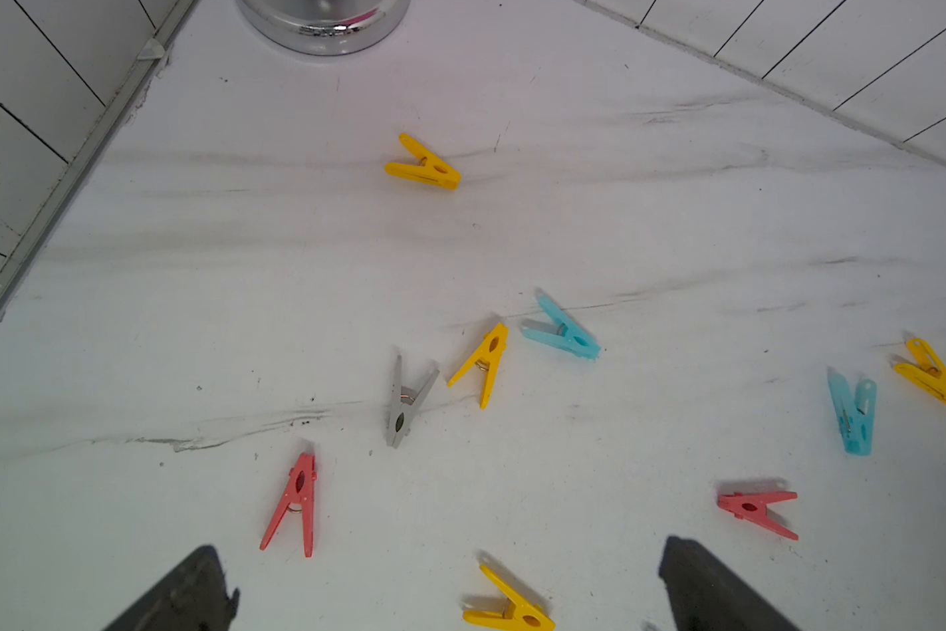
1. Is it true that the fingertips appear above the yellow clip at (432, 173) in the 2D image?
No
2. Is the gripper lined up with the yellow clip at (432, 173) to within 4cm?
Yes
